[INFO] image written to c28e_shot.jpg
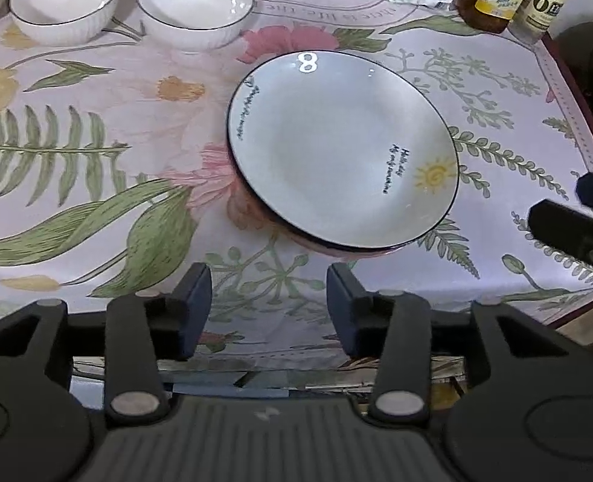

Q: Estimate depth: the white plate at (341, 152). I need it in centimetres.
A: 38.4
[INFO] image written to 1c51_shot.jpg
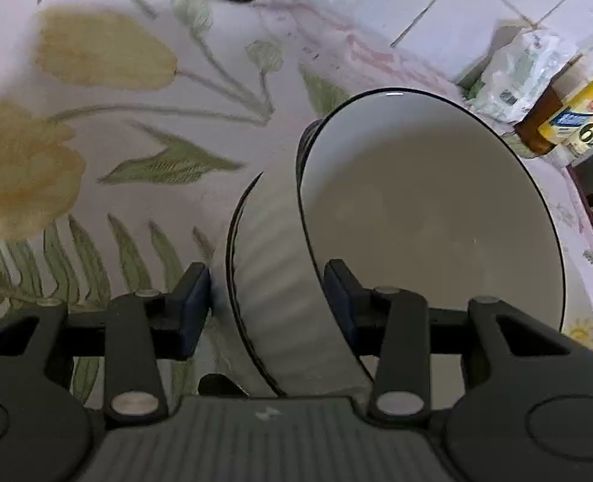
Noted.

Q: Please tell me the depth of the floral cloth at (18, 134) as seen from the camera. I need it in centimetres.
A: 18.9
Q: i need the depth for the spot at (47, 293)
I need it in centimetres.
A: 17.1
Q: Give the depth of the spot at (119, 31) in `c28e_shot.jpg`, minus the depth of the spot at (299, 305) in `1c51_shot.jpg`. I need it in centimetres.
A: 30.4
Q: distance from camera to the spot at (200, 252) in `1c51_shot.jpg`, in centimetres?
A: 22.5
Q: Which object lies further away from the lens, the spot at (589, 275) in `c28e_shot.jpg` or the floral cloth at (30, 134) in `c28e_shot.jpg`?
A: spot at (589, 275) in `c28e_shot.jpg`
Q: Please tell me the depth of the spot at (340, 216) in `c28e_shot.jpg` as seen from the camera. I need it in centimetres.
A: 34.5
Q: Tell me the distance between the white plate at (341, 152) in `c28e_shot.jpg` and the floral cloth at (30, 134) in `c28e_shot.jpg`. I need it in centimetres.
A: 27.7
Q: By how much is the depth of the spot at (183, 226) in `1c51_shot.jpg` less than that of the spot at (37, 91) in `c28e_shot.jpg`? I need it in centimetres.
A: 13.4
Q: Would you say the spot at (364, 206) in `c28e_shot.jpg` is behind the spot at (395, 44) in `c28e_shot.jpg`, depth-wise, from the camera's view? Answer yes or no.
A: No.
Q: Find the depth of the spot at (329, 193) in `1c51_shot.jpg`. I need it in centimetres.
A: 17.7
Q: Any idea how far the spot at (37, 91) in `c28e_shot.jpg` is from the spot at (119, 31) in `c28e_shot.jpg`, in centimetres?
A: 11.3
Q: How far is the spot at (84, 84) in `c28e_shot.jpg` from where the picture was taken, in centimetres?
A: 37.5
